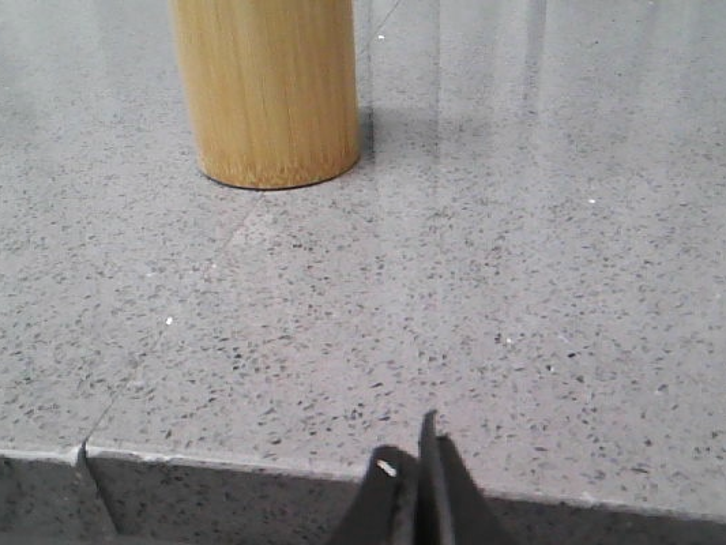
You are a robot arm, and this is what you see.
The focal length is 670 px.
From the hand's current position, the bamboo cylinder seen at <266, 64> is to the left.
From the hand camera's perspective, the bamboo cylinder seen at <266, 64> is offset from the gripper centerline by seven centimetres up.
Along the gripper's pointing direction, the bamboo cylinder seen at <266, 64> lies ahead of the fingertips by twenty centimetres.
